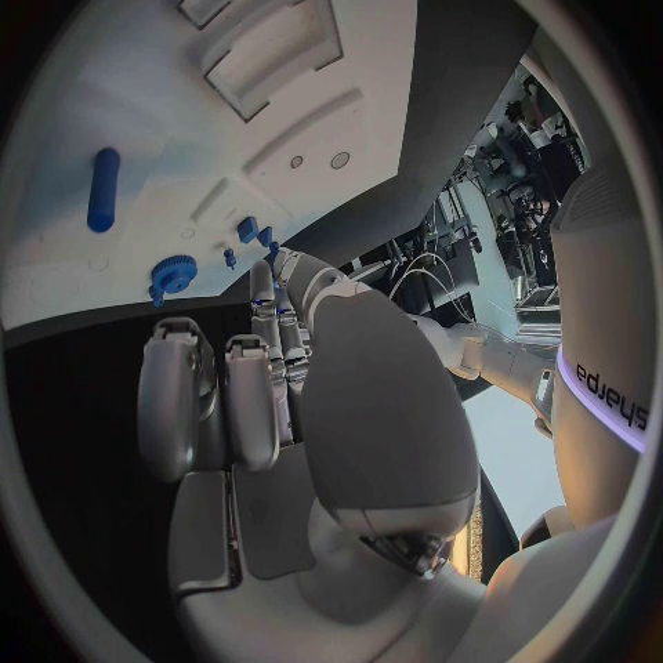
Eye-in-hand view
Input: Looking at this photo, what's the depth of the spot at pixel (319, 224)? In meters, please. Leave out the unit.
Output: 0.304
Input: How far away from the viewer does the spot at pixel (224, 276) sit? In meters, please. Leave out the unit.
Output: 0.301
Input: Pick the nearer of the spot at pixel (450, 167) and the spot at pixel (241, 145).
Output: spot at pixel (241, 145)
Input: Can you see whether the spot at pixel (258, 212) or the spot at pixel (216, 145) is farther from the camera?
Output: spot at pixel (258, 212)
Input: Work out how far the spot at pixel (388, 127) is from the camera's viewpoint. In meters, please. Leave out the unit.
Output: 0.144
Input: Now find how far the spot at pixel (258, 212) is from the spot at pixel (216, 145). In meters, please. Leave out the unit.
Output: 0.092
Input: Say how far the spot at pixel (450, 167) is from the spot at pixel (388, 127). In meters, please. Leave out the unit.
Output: 0.225
